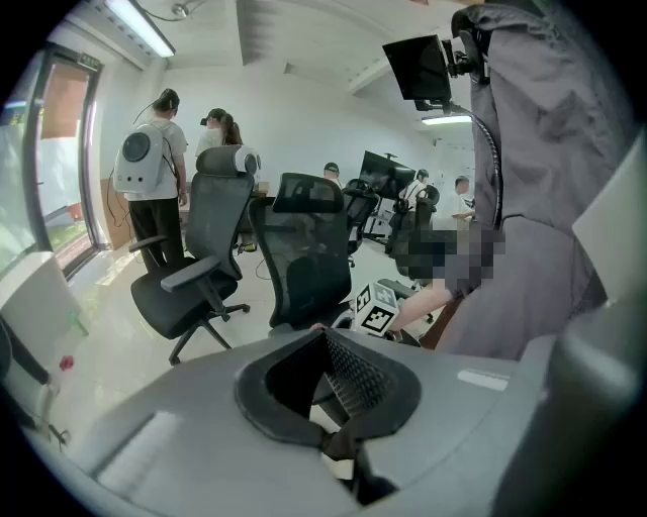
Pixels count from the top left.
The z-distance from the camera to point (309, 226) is 0.7 m.
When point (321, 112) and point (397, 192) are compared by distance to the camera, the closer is point (321, 112).
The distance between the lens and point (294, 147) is 2.1 m.
